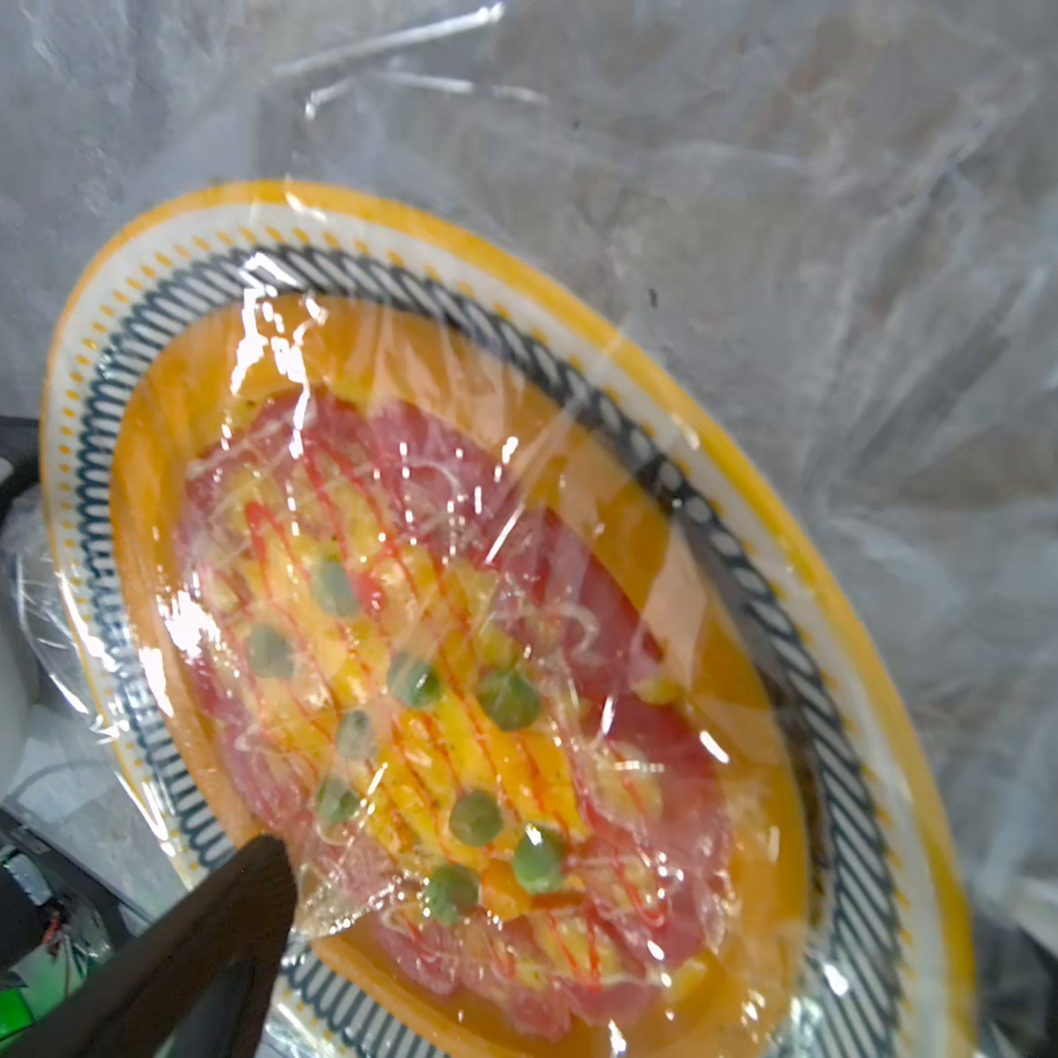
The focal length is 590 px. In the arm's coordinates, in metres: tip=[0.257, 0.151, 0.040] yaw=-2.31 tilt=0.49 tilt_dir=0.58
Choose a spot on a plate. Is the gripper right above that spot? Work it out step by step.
Plate: at (239, 244)
Going straight down, the gripper lands at: (634, 805)
Offset right in the image ≈ -0.072 m
Offset up in the image ≈ 0.088 m
Image right, in the arm's axes = (cos(yaw), sin(yaw)) = (cos(-2.31), sin(-2.31)) = (-0.674, -0.739)
Image up, in the arm's axes = (-sin(yaw), cos(yaw)) = (0.739, -0.674)
Move = offset right × image right + offset up × image up = -0.072 × (-0.674, -0.739) + 0.088 × (0.739, -0.674) = (0.114, -0.006) m
Target = tip + move = (0.257, 0.151) + (0.114, -0.006) = (0.371, 0.145) m
Distance to move = √(0.114² + (-0.006)²) = 0.114 m
Lined up (within 0.02 m)? 0.114 ≥ 0.02, so no
